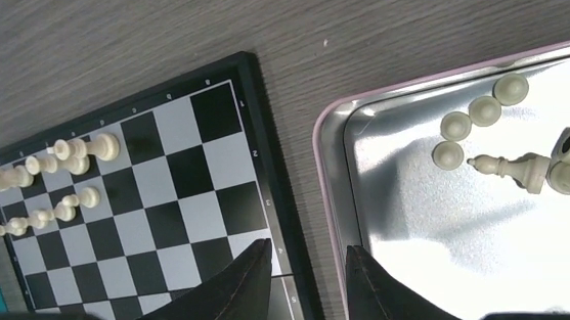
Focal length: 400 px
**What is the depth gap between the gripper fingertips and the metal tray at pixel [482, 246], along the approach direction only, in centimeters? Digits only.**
4.5

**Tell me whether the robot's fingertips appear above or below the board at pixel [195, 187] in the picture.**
Below

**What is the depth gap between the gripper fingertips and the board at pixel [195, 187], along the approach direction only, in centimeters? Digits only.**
10.0

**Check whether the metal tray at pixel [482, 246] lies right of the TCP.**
Yes

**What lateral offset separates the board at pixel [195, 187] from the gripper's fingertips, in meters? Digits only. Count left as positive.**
+0.078

